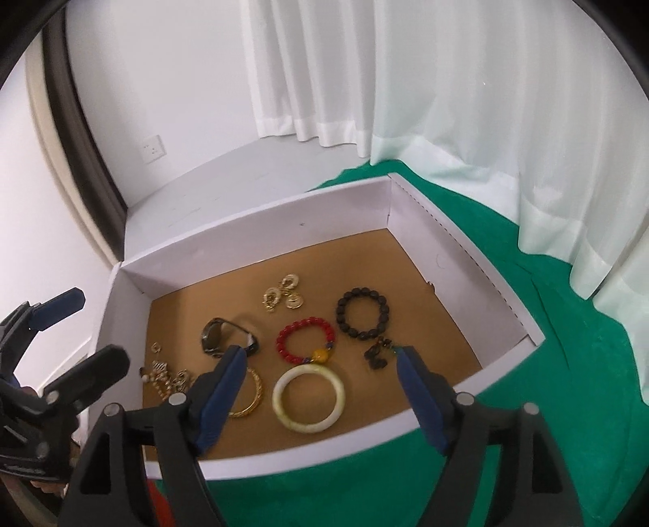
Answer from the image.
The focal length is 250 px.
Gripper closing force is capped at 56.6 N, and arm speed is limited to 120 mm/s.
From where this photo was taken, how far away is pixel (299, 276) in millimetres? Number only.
366
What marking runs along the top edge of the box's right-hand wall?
A dark dashed line runs along that edge.
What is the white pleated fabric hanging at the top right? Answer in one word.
Curtain
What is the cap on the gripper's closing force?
56.6 N
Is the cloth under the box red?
No, it is green.
